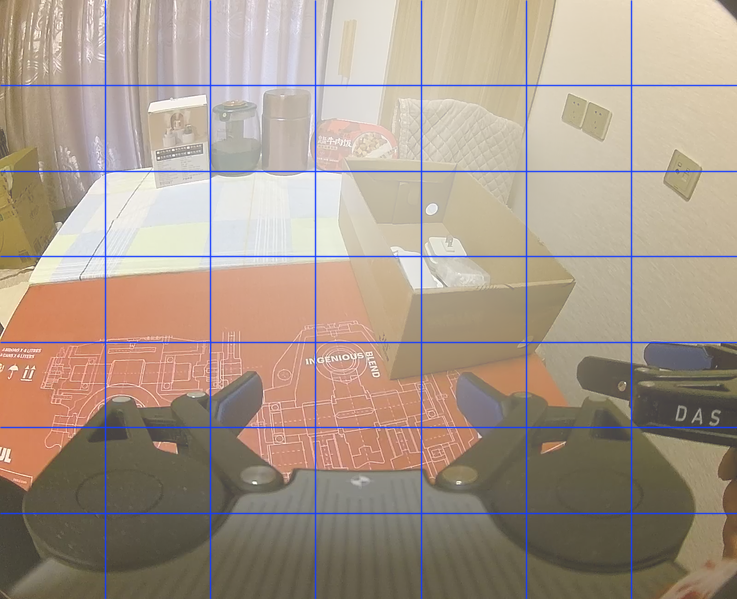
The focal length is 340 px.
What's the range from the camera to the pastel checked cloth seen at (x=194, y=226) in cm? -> 55.9 centimetres
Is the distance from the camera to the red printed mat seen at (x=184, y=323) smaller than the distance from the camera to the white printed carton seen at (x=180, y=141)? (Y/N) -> Y
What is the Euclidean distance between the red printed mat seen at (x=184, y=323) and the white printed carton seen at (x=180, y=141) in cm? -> 44.8 centimetres
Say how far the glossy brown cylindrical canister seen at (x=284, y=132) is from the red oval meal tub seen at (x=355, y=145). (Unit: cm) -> 16.5 centimetres
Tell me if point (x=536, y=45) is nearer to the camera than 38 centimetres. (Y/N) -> N
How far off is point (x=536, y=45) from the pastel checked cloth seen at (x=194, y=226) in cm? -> 105.4 centimetres
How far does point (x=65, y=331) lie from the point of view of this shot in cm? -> 34.7 centimetres
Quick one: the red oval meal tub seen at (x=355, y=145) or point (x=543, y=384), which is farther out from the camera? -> the red oval meal tub seen at (x=355, y=145)
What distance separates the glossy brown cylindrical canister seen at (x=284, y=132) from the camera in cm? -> 68.8 centimetres
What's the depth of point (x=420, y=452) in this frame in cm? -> 31.2 centimetres
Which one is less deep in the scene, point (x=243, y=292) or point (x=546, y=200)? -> point (x=243, y=292)
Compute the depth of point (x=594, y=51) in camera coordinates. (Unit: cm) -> 58.8 centimetres
